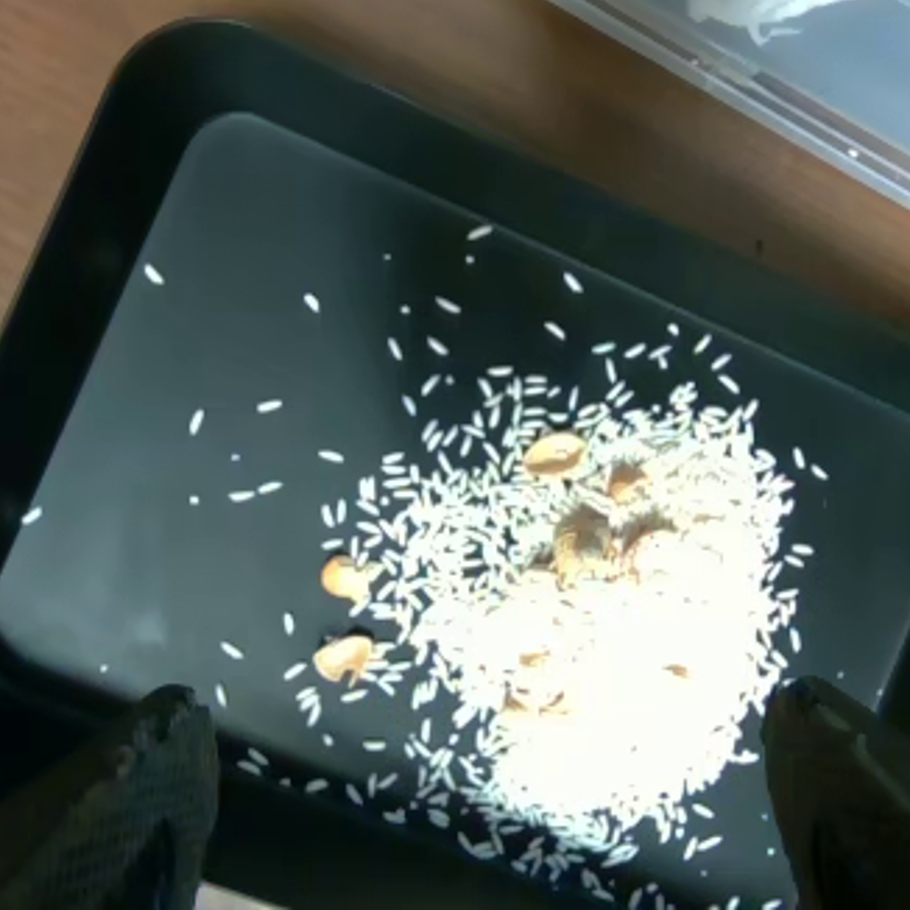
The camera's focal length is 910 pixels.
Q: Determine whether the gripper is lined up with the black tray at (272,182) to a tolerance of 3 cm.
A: no
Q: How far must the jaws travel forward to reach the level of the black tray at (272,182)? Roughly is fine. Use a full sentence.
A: Ignoring sideways offset, the black tray at (272,182) is ahead of the fingertips along the gripper's axis by 7 in.
